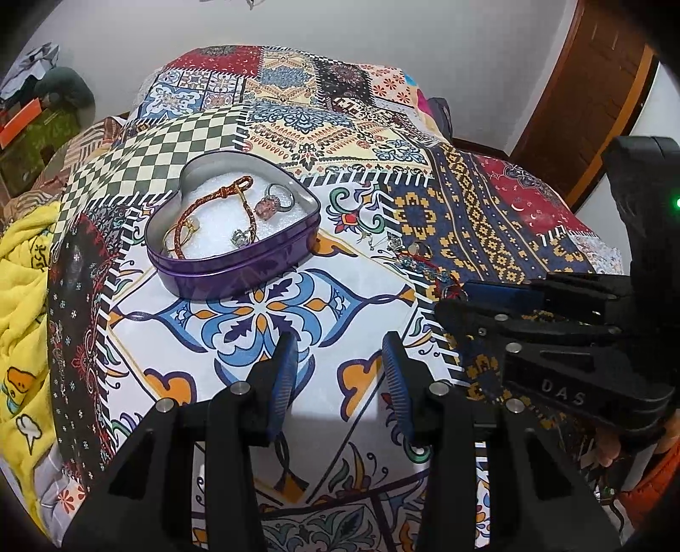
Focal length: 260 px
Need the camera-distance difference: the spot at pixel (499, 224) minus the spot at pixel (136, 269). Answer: ~0.099 metres
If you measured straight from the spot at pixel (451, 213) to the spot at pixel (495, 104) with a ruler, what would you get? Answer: ~1.955 metres
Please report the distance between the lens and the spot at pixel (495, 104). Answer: ~1.368 metres
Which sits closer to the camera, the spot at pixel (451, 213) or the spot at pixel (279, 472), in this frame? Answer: The spot at pixel (279, 472)
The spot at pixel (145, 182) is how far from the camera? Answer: ~0.162 metres
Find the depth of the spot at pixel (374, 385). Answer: ~0.124 metres
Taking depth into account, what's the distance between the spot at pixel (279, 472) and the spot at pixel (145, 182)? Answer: ~0.223 metres
